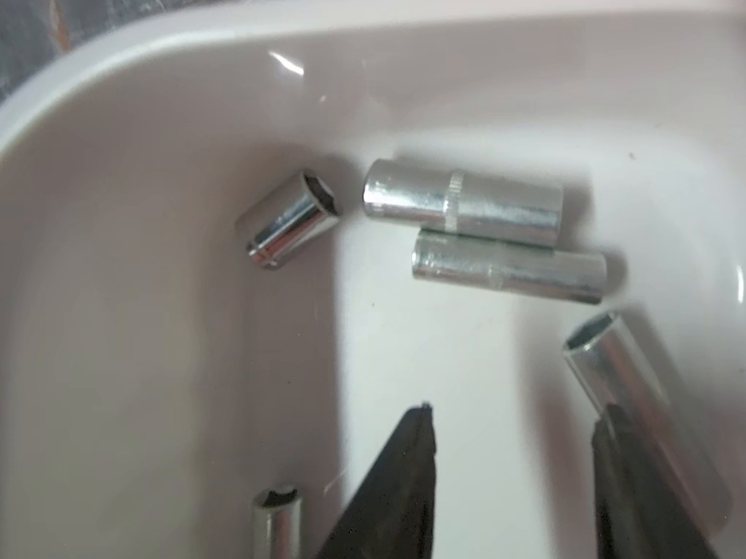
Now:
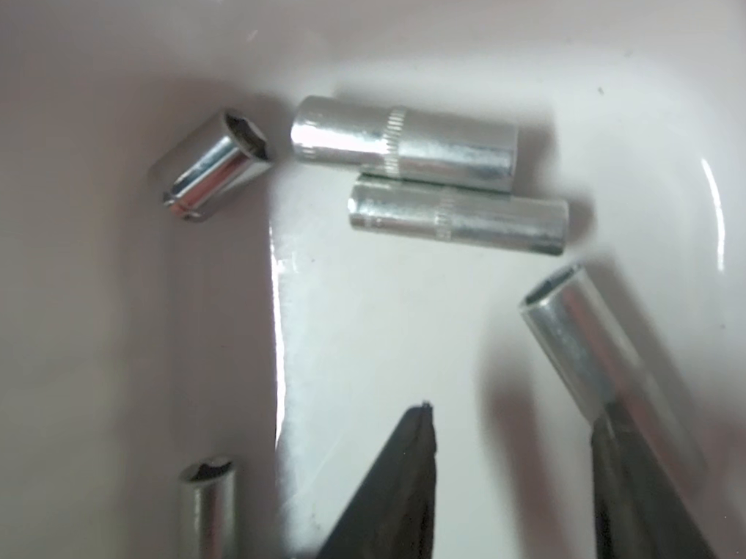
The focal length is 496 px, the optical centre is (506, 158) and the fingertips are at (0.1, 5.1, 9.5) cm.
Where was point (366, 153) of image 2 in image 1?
[429, 212]
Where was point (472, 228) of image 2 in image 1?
[520, 279]
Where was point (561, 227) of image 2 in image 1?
[600, 279]
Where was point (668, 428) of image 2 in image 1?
[696, 460]
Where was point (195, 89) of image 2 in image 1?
[274, 151]
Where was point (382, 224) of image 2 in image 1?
[441, 274]
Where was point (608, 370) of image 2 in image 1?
[643, 409]
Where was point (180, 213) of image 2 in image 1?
[261, 262]
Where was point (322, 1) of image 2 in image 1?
[398, 83]
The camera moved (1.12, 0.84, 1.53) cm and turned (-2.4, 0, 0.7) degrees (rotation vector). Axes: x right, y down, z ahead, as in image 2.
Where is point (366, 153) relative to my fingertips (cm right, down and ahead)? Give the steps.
Same point in image 1: (429, 212)
Lens distortion: small
With the camera's turn undone = (429, 212) rotated by (2.4, 0, -0.7) degrees = (430, 192)
Parallax in x = 430 − 366 = 64 px
Pixels from centre = 430 − 506 = -76 px
Depth = (focal length × move right − pixels from centre × move ahead) ÷ parallax = (496 × 1.12 − (-76) × 1.53) ÷ 64 = (555.52 − (-116.28)) ÷ 64 = 671.8 ÷ 64 = 10.5 cm
Right of the camera = (x − centre x) × depth ÷ focal length = (366 − 506) × 10.5 ÷ 496 = -3.0 cm
Down from the camera = (y − centre y) × depth ÷ focal length = (153 − 158) × 10.5 ÷ 496 = -0.1 cm
Offset = (right, down, depth) − fingertips = (-3.0, -0.1, 10.5) − (0.1, 5.1, 9.5) = (-3.1, -5.2, 1.0) cm
Is that point where the fingertips would close? no
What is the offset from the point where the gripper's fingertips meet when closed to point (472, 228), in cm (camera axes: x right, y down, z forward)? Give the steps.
Same point in image 1: (520, 279)
Lens distortion: small
With the camera's turn undone = (520, 279) rotated by (2.4, 0, -0.7) degrees = (521, 257)
Parallax in x = 521 − 472 = 49 px
Pixels from centre = 521 − 506 = 15 px
Depth = (focal length × move right − pixels from centre × move ahead) ÷ parallax = (496 × 1.12 − 15 × 1.53) ÷ 49 = (555.52 − 22.95) ÷ 49 = 532.57 ÷ 49 = 10.9 cm
Right of the camera = (x − centre x) × depth ÷ focal length = (472 − 506) × 10.9 ÷ 496 = -0.7 cm
Down from the camera = (y − centre y) × depth ÷ focal length = (228 − 158) × 10.9 ÷ 496 = 1.5 cm
Offset = (right, down, depth) − fingertips = (-0.7, 1.5, 10.9) − (0.1, 5.1, 9.5) = (-0.8, -3.6, 1.4) cm
Is that point where the fingertips would close? no
